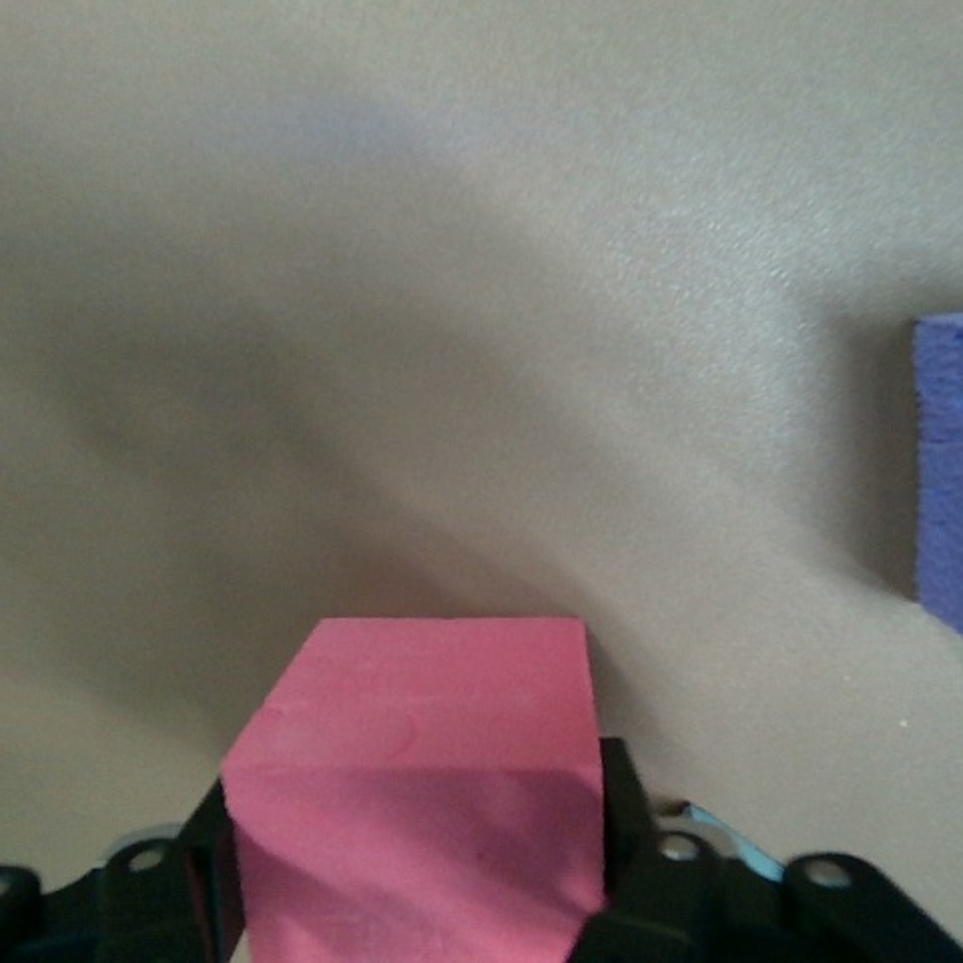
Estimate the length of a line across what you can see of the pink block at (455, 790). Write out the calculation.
Actual size ~ 5.9 cm
Edge pixels: (225, 790), (600, 790)
Size in pixels = 600 - 225 = 375 px
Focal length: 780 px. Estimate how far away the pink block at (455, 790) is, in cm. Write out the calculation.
Depth = focal length * actual size / size in pixels = 780 * 5.9 / 375 = 12.3 cm
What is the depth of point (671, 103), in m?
0.146
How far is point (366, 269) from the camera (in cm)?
15.8
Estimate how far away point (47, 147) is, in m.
0.159
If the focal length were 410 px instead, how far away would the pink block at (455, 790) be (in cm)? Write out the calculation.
Depth = focal length * actual size / size in pixels = 410 * 5.9 / 375 = 6.5 cm
